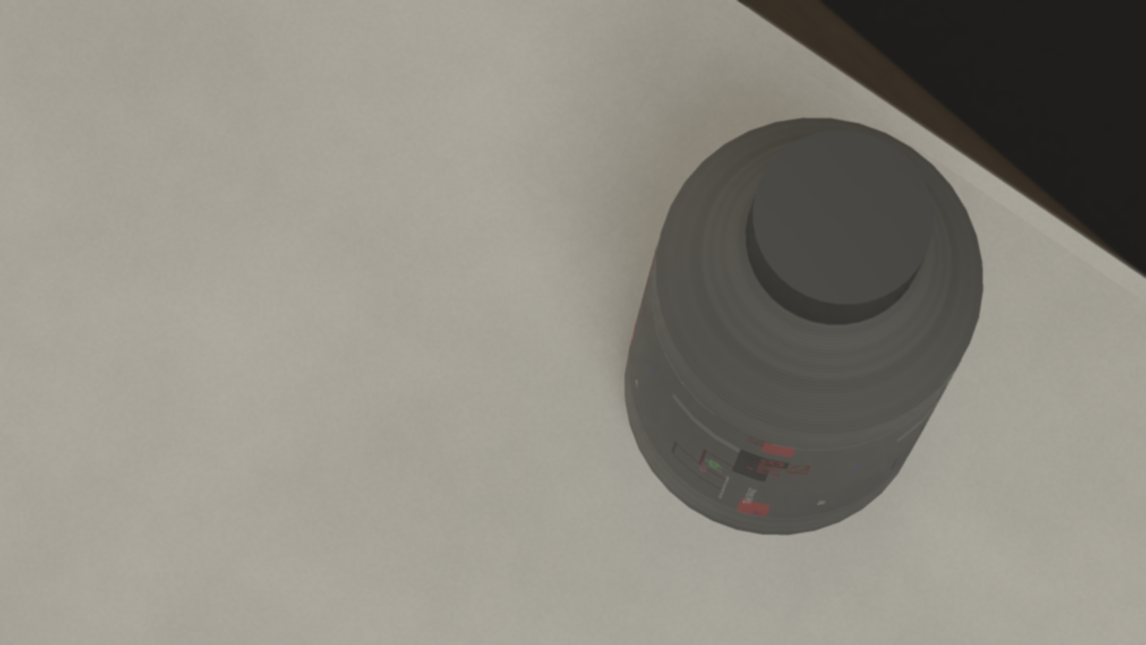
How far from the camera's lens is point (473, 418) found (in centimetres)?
86.8

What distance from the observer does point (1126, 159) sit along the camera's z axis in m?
2.100

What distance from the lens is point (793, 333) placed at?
2.542ft

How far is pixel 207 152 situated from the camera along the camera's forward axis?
2.881 ft

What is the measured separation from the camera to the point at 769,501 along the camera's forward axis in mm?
838

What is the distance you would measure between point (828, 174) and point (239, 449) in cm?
15.2

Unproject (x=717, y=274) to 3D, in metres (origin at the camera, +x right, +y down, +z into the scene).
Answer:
(0.024, -0.008, 0.781)

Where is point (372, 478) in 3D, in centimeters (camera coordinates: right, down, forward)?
(-3.7, 2.9, 86.3)

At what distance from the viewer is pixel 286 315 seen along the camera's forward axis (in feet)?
2.856

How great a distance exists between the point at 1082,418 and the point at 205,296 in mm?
167

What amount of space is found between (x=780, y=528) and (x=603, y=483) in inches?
1.35

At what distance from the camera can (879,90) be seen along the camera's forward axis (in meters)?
2.219

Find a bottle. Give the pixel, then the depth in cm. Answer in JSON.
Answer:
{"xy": [799, 323], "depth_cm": 77.3}

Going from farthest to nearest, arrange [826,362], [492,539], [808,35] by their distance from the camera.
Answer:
[808,35] → [492,539] → [826,362]

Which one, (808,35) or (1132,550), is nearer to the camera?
(1132,550)

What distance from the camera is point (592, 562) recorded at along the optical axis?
0.862 meters

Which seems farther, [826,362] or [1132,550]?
[1132,550]

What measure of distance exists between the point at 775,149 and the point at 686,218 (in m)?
0.019
